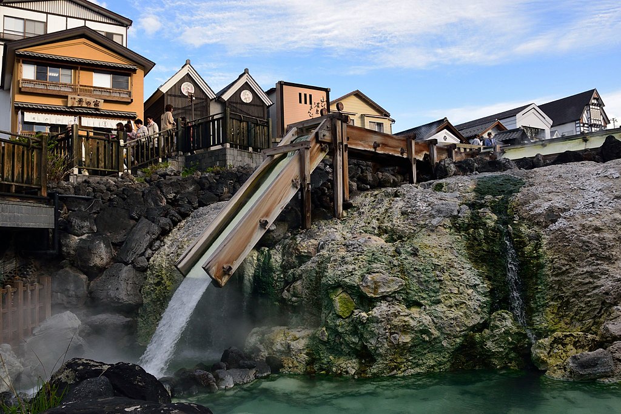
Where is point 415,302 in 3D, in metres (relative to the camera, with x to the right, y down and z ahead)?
(1.64, 1.49, 8.05)

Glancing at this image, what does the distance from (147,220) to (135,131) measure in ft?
20.6

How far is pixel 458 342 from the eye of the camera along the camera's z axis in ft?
25.7

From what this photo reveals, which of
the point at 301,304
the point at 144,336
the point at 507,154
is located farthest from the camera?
the point at 507,154

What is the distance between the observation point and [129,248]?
1171 centimetres

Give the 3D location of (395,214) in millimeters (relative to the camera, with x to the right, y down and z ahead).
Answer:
(1648, 141, 9938)

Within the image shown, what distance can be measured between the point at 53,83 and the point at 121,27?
32.6ft

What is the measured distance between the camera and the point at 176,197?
1341cm

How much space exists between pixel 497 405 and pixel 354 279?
2.79 m

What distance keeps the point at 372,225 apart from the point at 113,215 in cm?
647

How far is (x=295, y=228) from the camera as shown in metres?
10.7

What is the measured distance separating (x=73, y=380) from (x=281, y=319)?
3.81 meters

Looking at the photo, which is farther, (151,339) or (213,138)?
(213,138)

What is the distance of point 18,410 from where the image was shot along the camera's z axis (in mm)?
5164

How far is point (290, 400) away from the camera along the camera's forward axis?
6980 millimetres

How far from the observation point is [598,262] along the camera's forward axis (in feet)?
25.1

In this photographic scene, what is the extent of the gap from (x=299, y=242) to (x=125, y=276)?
421cm

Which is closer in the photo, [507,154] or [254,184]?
[254,184]

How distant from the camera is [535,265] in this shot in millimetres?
8188

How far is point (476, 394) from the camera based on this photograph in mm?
6773

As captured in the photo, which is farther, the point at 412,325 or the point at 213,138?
the point at 213,138

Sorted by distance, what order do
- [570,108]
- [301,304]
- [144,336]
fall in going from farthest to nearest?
[570,108] > [144,336] > [301,304]

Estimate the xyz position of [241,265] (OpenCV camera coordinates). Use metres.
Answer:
(-1.36, 1.15, 10.09)
